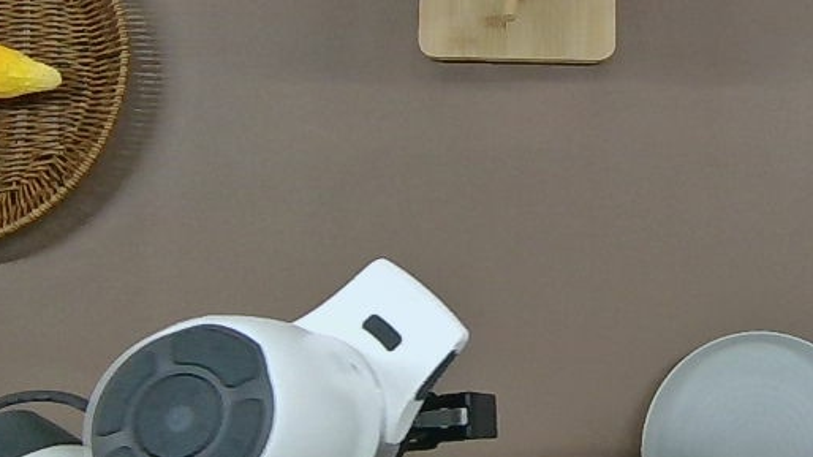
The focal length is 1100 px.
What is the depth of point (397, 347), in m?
0.548
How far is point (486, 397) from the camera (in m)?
0.670
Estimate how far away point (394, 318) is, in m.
0.554
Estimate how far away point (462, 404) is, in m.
0.635
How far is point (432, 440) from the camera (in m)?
0.666
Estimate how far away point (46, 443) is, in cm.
46.8
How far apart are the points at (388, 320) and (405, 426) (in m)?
0.054
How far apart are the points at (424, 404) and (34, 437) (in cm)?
22.8
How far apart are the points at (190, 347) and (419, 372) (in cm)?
15.3
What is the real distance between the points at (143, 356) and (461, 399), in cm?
25.2
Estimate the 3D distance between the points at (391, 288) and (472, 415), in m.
0.119
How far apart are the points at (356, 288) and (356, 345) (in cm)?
3.1
